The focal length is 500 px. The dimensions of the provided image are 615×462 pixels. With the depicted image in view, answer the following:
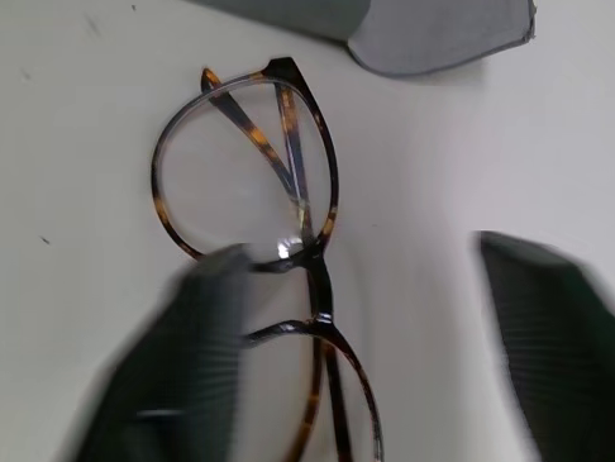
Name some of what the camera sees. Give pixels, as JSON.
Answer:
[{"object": "glasses", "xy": [266, 333]}]

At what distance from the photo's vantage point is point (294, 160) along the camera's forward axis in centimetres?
15.0

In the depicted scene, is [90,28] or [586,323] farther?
[90,28]

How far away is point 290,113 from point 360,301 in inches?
2.40

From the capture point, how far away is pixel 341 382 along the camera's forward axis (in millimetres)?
138

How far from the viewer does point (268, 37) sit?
0.517ft

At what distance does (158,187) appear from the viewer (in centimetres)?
13.2

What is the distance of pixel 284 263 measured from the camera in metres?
0.14

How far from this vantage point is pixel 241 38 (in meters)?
0.15

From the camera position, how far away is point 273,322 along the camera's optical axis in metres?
0.14

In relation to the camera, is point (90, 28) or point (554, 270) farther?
point (90, 28)

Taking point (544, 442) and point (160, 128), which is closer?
point (544, 442)

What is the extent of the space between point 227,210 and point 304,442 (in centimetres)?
6.5

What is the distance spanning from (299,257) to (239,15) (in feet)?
0.26

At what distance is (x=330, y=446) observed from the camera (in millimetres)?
133

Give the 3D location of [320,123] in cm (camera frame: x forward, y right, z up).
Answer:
(15.0, 0.4, 3.3)

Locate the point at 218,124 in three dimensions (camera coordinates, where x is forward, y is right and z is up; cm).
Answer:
(14.3, -2.5, 3.1)

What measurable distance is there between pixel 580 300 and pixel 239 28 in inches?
4.94
